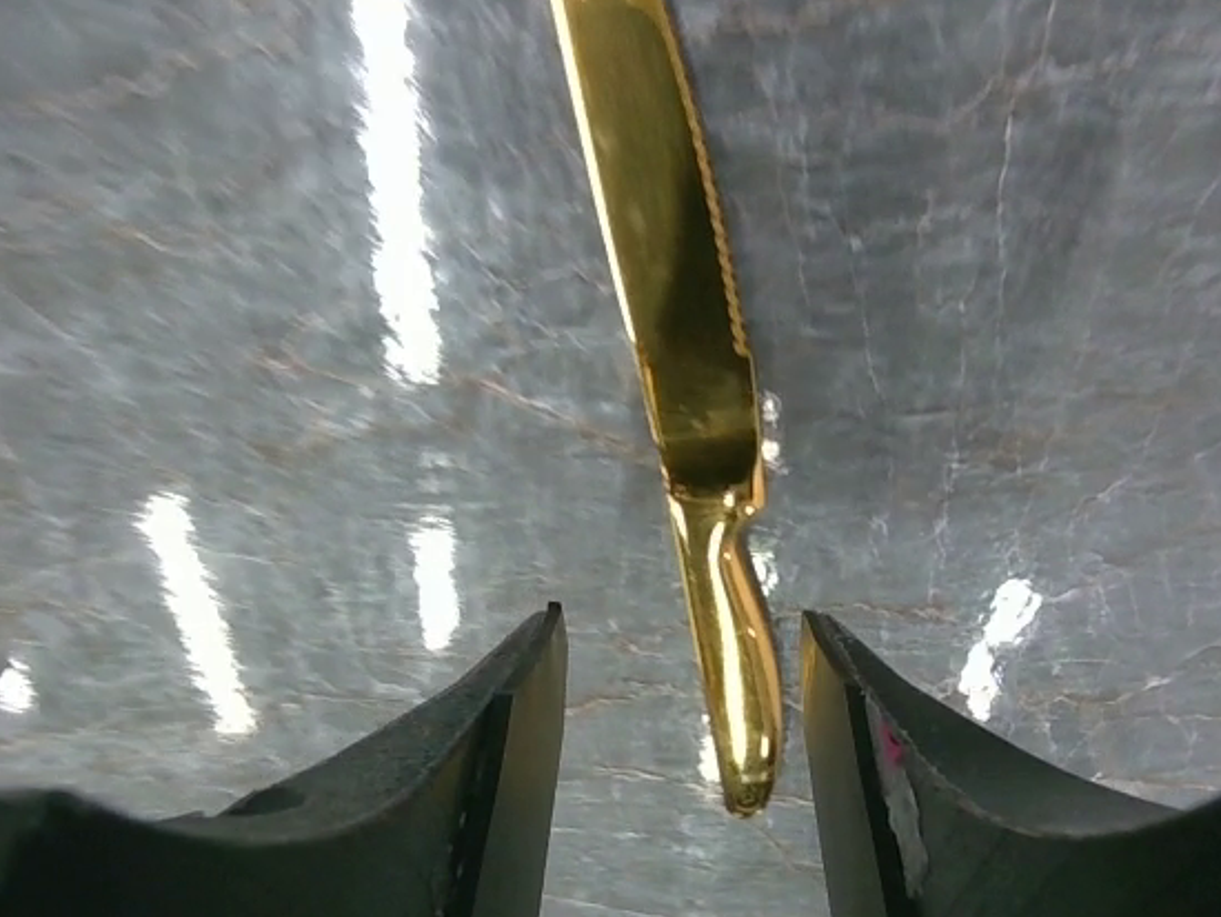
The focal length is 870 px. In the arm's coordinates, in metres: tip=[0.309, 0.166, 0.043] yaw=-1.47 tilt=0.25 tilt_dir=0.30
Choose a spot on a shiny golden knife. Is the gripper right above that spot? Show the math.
Shiny golden knife: at (644, 152)
Where the gripper would land: (689, 529)
Offset right in the picture ~ -0.006 m
Offset up in the picture ~ 0.072 m
Picture right, in the arm's axes = (cos(yaw), sin(yaw)) = (cos(-1.47), sin(-1.47)) = (0.101, -0.995)
Picture up, in the arm's axes = (-sin(yaw), cos(yaw)) = (0.995, 0.101)
Move = offset right * picture right + offset up * picture up = -0.006 * (0.101, -0.995) + 0.072 * (0.995, 0.101) = (0.071, 0.013) m
Goal = tip + move = (0.309, 0.166) + (0.071, 0.013) = (0.380, 0.179) m
Distance to move = sqrt(0.071**2 + 0.013**2) = 0.072 m
Lined up (within 0.02 m)? 0.072 >= 0.02, so no
